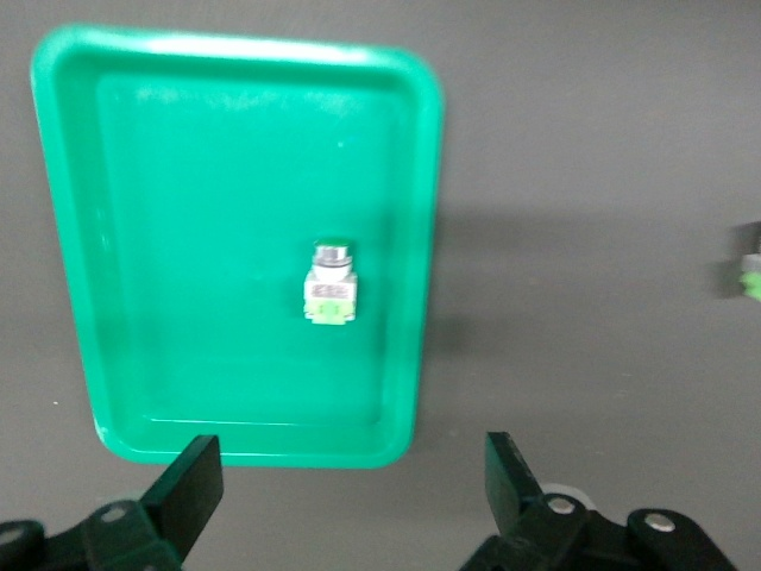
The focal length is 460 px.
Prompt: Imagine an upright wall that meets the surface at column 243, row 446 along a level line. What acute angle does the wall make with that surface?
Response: 29 deg

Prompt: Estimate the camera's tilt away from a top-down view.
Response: 19 deg

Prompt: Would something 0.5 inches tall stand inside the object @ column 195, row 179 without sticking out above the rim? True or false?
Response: True

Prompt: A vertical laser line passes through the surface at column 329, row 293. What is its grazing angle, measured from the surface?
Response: 89 deg

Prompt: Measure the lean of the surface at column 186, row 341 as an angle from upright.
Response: 89 deg

